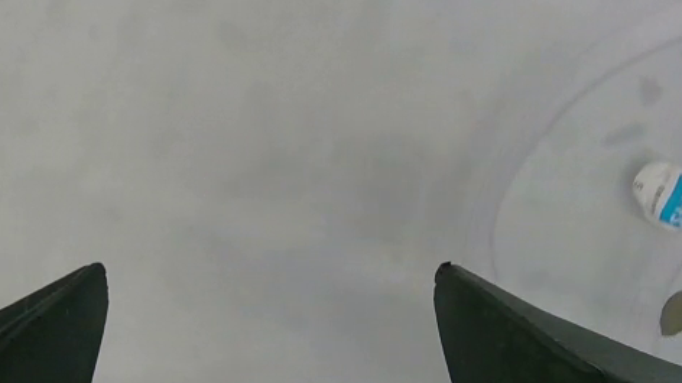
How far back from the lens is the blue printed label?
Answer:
9.2 inches
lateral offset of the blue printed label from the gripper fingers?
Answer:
right 6.7 inches
